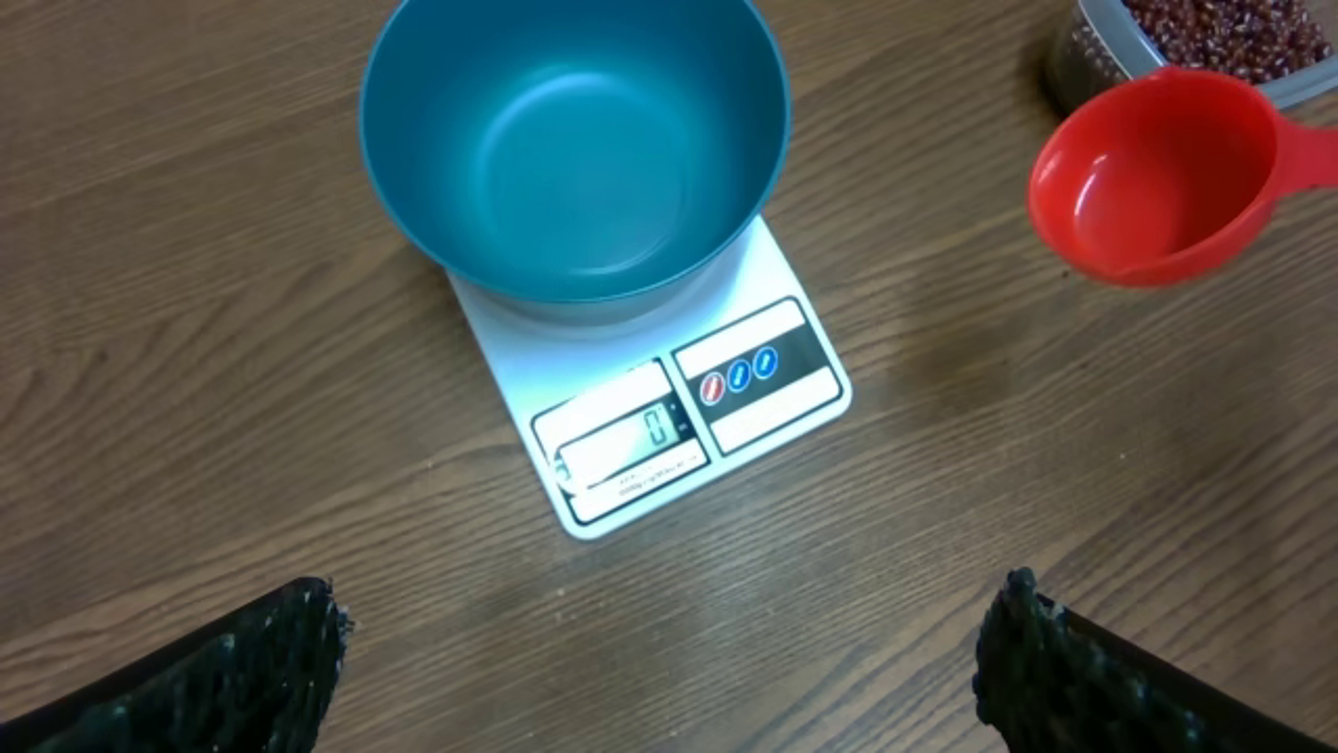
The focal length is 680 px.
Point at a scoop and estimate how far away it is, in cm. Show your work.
Position in the image: (1155, 176)
Edge pixels: (1121, 84), (1236, 253)
Size in the image = √((1236 - 1121)² + (253 - 84)²) = 204 px
Real size ≈ 6.3 cm
Depth = focal length · real size / size in the image = 680 · 6.3 / 204 = 21.0 cm
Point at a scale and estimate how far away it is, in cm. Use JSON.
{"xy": [732, 421], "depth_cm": 32.1}
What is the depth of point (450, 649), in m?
0.31
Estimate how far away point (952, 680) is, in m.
0.31
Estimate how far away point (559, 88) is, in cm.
33.0
